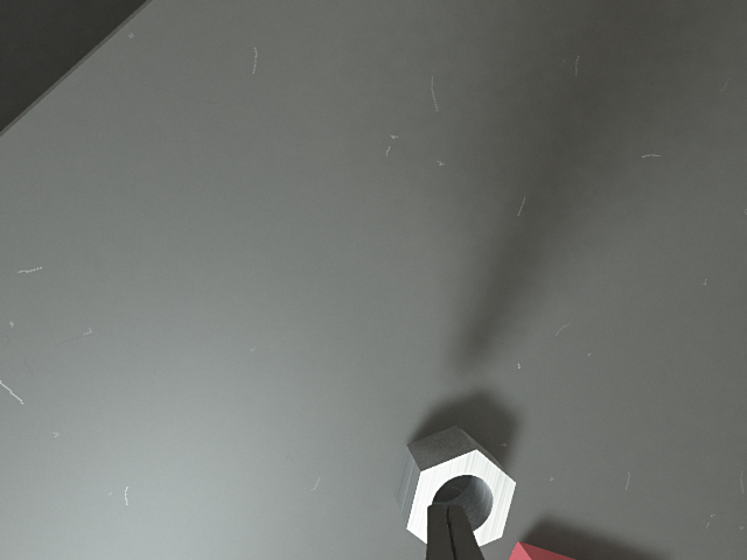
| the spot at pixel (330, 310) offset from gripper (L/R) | left: 4 centimetres |
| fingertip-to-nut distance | 2 centimetres |
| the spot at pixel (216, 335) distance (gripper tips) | 10 centimetres |
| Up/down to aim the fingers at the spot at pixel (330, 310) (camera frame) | up |
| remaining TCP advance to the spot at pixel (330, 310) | 3 centimetres |
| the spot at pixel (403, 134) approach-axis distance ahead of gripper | 4 centimetres |
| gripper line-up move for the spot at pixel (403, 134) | left: 1 centimetre and up: 12 centimetres |
